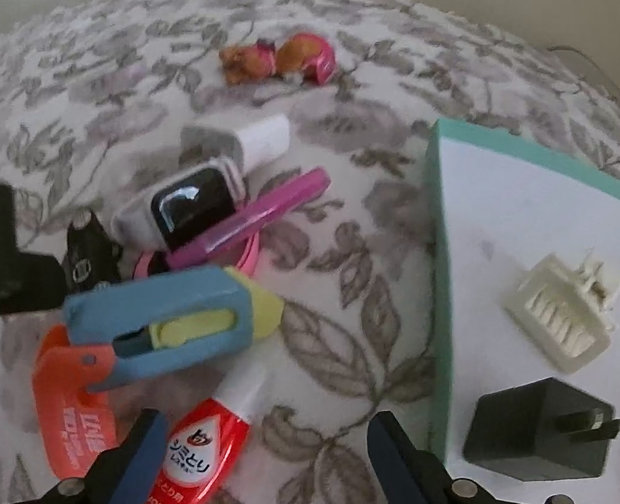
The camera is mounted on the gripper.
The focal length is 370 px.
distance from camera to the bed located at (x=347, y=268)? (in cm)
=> 17.1 cm
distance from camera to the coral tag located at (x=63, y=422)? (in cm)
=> 9.6 cm
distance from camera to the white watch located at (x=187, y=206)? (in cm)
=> 14.8 cm
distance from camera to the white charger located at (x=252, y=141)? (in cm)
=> 17.1 cm
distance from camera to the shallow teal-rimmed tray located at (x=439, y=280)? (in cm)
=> 15.3 cm
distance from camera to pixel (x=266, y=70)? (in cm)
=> 23.1 cm
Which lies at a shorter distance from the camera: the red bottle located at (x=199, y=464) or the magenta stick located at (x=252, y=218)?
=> The red bottle
